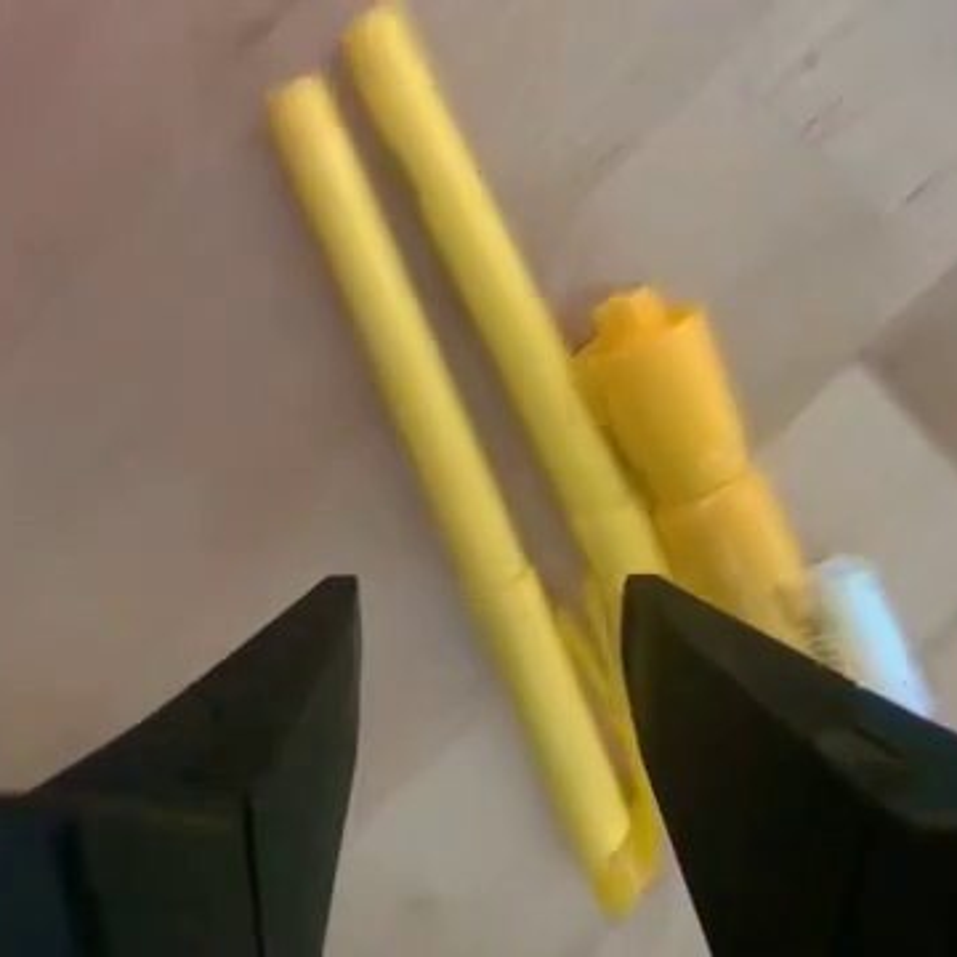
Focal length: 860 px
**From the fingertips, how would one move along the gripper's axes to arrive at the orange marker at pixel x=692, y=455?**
Right: 3.1 centimeters, then up: 1.7 centimeters, then forward: 1.6 centimeters.

